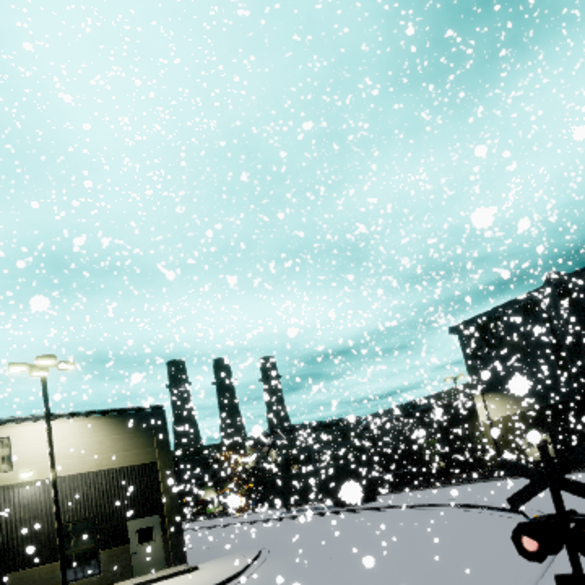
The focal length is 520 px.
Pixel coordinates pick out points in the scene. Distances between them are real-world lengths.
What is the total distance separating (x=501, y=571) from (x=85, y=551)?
1798 centimetres

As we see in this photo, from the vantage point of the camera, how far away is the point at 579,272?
44.5 metres

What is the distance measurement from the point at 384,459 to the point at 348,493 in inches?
2097

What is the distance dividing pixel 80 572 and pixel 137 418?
23.4 feet

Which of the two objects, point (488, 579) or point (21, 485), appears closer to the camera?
point (488, 579)

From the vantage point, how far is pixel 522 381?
3099mm

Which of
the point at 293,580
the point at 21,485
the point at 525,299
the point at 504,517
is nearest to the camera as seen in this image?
the point at 293,580

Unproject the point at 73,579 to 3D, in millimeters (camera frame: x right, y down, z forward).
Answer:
(-9238, 12293, 21222)

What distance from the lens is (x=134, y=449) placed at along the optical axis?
80.7 ft

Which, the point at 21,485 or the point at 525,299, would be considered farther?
the point at 525,299

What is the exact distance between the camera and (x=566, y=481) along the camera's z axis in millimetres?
4596

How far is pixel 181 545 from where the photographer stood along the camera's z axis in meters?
23.6

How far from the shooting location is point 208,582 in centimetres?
1802

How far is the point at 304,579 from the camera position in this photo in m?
16.1

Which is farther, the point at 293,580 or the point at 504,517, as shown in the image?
the point at 504,517

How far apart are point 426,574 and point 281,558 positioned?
1048 centimetres

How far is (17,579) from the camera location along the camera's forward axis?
2020cm

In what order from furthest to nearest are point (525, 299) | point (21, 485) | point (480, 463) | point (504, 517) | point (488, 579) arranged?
point (480, 463), point (525, 299), point (21, 485), point (504, 517), point (488, 579)

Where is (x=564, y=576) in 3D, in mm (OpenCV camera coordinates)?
(2661, 2776, 4527)

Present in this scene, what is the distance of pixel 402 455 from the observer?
51407 mm

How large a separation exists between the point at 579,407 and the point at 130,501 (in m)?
38.8

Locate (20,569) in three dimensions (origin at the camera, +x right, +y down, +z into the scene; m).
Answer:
(-10.92, 11.29, 20.37)

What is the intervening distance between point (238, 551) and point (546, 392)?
3483 centimetres
